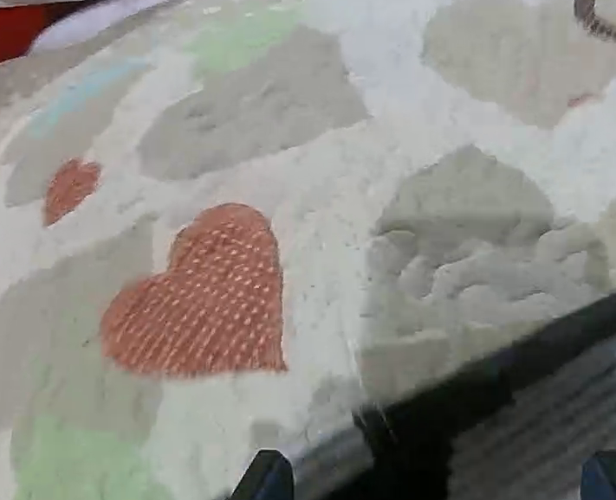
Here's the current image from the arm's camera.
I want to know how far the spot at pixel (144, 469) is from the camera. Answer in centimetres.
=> 18.9 centimetres from the camera.
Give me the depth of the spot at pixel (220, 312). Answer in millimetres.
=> Roughly 220 millimetres.
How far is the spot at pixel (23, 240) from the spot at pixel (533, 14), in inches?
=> About 13.1 inches.
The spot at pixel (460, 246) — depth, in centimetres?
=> Looks like 20.7 centimetres.
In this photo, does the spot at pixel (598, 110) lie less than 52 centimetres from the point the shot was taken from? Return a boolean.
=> true
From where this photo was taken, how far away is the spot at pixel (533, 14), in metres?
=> 0.287 metres or so.
